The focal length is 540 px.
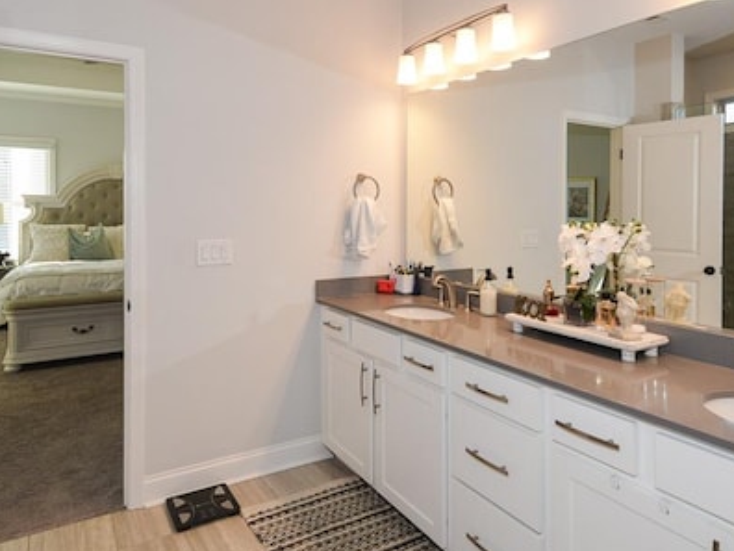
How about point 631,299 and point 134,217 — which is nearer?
point 631,299

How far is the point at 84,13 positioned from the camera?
2.29 m

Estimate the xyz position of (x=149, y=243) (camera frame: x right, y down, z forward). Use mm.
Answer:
(-999, -150, 2487)

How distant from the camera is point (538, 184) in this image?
2368 mm

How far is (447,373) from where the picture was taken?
78.6 inches

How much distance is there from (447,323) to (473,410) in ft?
1.81

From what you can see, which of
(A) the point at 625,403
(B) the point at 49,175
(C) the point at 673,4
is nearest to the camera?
(A) the point at 625,403

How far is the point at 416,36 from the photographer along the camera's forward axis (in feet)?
9.88

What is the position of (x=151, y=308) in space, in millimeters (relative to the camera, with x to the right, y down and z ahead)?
(-1001, 150, 2529)

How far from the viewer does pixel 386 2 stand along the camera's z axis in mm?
3059

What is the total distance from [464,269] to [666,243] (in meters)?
1.10

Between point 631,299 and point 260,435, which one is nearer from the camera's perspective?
point 631,299

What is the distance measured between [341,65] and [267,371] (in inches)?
67.6

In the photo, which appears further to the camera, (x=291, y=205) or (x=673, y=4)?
(x=291, y=205)

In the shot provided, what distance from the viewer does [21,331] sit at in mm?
4639

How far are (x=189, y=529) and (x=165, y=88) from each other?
6.47 feet

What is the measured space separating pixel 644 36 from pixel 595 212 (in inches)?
25.9

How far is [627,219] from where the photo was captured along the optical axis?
77.3 inches

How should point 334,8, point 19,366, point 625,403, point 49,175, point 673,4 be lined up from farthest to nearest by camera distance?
point 49,175
point 19,366
point 334,8
point 673,4
point 625,403

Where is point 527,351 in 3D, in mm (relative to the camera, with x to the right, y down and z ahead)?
(552, 257, 1861)

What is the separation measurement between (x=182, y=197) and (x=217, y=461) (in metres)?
1.32

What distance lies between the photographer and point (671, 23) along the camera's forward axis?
1.80 m

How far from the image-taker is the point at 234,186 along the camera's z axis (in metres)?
2.68
